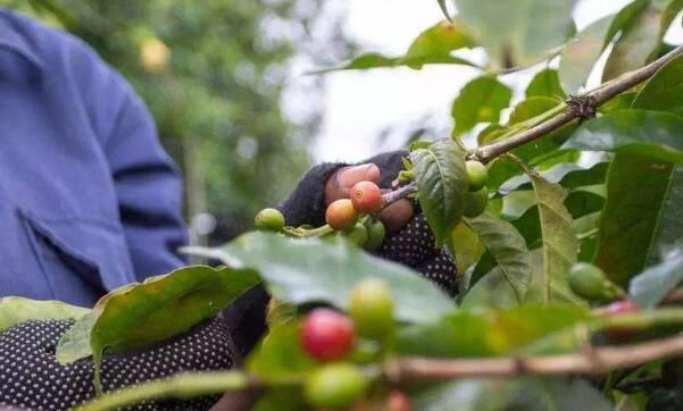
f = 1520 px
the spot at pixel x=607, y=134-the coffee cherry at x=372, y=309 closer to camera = the coffee cherry at x=372, y=309
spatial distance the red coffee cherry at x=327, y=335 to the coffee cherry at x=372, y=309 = 14 millimetres
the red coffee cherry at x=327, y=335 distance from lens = 415 millimetres
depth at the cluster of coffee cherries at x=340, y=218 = 605 millimetres
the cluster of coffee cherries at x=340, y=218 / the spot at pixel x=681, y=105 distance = 143 millimetres
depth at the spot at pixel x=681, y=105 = 605 millimetres
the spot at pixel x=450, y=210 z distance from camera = 591 millimetres
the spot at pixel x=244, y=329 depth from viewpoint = 724 millimetres
